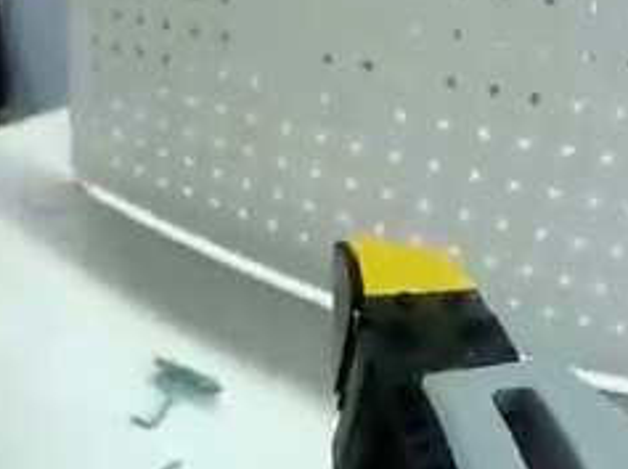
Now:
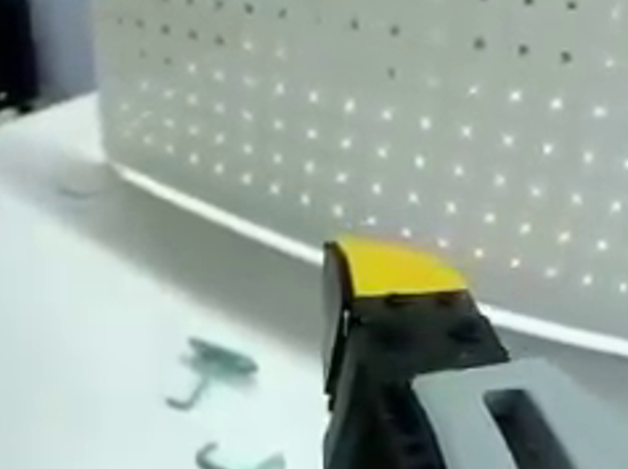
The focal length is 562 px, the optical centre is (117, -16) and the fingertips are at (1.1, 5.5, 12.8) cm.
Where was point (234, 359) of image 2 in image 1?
[198, 379]
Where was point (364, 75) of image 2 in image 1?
[335, 107]
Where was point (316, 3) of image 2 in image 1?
[291, 35]
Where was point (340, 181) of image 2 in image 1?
[308, 209]
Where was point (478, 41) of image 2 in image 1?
[450, 79]
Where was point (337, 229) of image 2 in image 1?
[303, 252]
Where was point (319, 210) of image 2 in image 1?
[286, 236]
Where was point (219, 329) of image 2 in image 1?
[184, 350]
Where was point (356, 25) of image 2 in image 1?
[329, 58]
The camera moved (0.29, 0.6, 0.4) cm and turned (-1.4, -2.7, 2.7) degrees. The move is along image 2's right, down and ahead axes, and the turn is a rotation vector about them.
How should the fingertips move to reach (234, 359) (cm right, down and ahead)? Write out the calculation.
Match in image 1: (198, 379)
Lens distortion: too large to triangulate
Estimated depth ~ 25.8 cm
Right of the camera ~ 6.5 cm
Down from the camera ~ 21.0 cm
Offset = (right, down, depth) - fingertips = (6.5, 21.0, 25.8) - (1.1, 5.5, 12.8) = (5.4, 15.5, 13.0) cm
If I closed now, would that point be between the fingertips? no
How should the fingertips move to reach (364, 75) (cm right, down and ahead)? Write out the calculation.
Match in image 1: (335, 107)
Lens distortion: too large to triangulate
Estimated depth ~ 30.6 cm
Right of the camera ~ 14.6 cm
Down from the camera ~ 5.4 cm
Offset = (right, down, depth) - fingertips = (14.6, 5.4, 30.6) - (1.1, 5.5, 12.8) = (13.5, -0.1, 17.8) cm
If I closed now, would that point be between the fingertips? no
